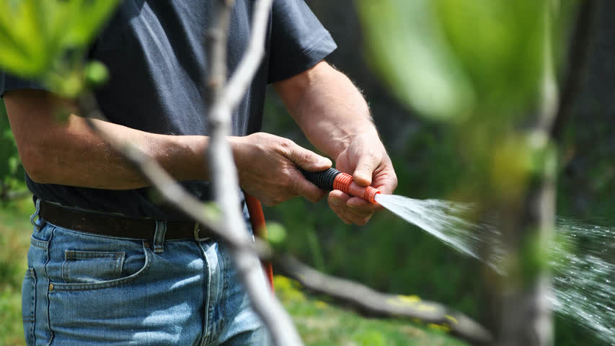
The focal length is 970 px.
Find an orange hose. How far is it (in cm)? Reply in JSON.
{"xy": [259, 230], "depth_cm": 139.2}
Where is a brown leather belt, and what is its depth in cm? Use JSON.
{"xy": [117, 225], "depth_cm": 125.6}
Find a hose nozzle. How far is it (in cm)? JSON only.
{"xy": [340, 184], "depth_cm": 126.2}
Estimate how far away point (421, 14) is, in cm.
59.9
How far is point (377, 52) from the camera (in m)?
0.60
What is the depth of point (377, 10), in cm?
59.5
